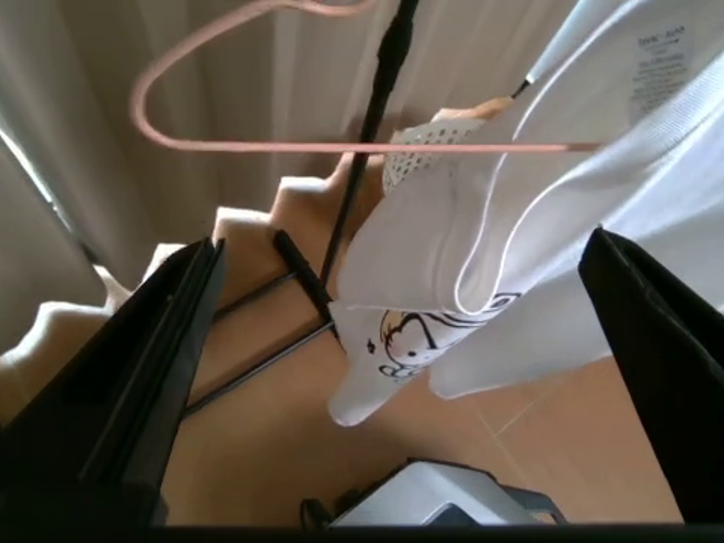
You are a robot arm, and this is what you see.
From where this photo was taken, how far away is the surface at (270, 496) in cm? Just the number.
105
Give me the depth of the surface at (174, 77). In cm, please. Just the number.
78
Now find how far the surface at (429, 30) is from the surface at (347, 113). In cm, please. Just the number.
25
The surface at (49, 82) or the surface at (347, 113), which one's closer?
surface at (49, 82)
